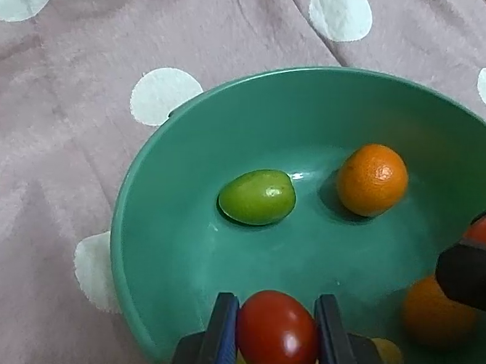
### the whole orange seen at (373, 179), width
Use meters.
0.05 m

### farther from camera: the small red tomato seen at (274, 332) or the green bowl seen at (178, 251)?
The green bowl

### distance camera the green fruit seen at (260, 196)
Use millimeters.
219 mm

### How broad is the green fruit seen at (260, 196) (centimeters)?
5 cm

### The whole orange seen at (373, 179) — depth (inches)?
8 in

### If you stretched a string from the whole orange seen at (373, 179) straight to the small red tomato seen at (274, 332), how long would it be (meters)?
0.14 m

